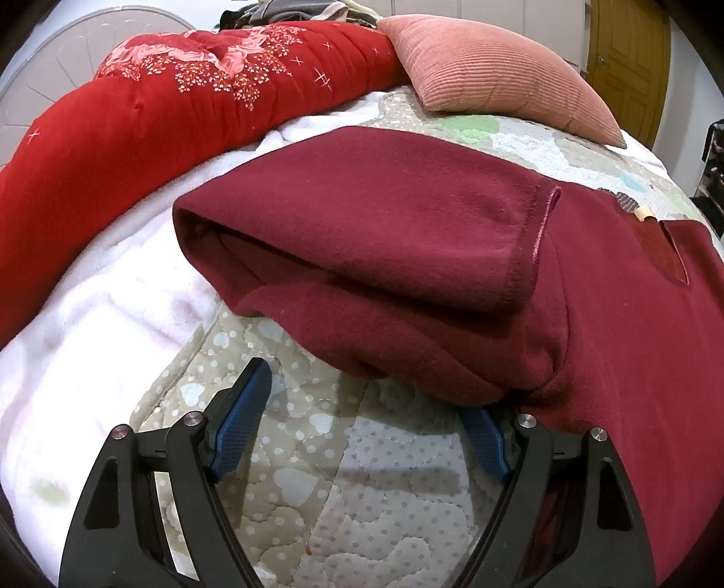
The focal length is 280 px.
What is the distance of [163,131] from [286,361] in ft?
0.805

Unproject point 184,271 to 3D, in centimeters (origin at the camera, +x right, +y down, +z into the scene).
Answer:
(-11.6, -1.8, 16.2)

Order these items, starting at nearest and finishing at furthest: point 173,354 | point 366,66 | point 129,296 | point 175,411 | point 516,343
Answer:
point 516,343
point 175,411
point 173,354
point 129,296
point 366,66

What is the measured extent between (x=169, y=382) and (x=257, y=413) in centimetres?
5.3

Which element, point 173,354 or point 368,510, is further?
point 173,354

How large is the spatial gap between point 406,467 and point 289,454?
44mm

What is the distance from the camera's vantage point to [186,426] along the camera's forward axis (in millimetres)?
67

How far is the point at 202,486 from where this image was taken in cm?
4.8

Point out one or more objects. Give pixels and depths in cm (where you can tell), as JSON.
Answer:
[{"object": "red flowered duvet", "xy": [159, 113], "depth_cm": 16.7}, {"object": "white blanket", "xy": [82, 339]}, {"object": "pink cushion", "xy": [493, 68]}]

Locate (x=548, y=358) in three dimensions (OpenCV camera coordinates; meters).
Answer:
(0.070, 0.023, 0.084)

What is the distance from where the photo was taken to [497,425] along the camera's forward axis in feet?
0.238

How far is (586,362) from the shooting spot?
8.0 centimetres

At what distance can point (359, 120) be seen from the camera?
1.000 ft

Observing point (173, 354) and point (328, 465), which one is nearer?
point (328, 465)

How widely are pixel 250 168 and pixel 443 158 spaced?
89mm

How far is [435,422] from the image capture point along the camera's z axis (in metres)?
0.098

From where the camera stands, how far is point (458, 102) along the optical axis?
27.1 centimetres

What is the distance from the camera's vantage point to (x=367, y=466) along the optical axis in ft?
0.292
